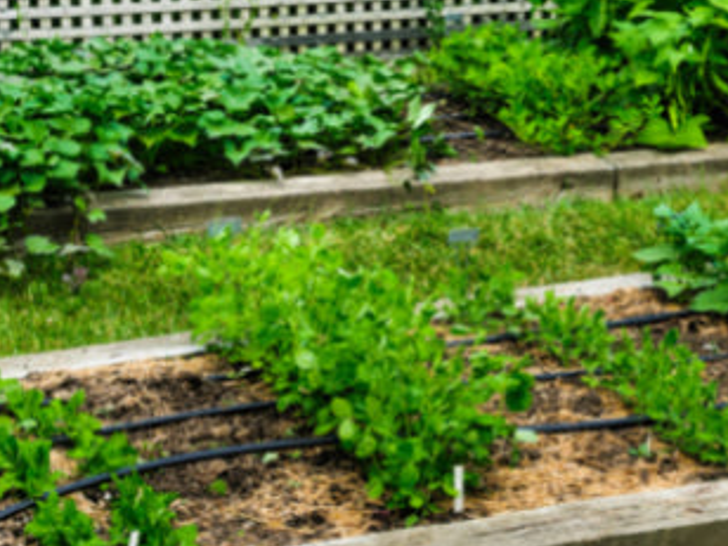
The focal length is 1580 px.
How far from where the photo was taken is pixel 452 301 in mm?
4434

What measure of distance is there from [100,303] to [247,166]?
106 cm

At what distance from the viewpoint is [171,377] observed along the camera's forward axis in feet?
13.6

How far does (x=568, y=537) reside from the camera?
318 cm

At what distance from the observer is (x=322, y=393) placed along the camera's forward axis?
150 inches

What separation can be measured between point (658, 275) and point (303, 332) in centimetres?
146

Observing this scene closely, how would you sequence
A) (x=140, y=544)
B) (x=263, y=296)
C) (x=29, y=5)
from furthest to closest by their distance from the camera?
(x=29, y=5)
(x=263, y=296)
(x=140, y=544)

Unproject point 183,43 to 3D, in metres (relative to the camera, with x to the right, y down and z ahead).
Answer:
(-0.75, -0.95, 6.66)

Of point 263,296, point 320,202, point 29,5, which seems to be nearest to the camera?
point 263,296

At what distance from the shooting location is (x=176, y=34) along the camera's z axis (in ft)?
24.5

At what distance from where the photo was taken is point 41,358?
425cm

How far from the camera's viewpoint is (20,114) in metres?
5.44

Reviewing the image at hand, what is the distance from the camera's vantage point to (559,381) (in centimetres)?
410

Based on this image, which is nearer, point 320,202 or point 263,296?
point 263,296

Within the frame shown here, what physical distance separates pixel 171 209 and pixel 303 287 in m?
1.74

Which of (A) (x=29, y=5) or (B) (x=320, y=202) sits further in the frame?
(A) (x=29, y=5)

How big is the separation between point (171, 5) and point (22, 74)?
4.15 feet

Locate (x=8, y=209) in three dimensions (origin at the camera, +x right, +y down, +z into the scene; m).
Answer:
(-1.17, -0.21, 5.30)

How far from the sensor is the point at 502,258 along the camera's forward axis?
5427 millimetres

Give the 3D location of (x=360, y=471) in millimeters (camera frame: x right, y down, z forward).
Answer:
(-8, 454, 3613)

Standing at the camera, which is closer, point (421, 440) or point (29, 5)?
point (421, 440)

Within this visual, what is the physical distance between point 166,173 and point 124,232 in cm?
45

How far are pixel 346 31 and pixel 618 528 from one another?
4.79m
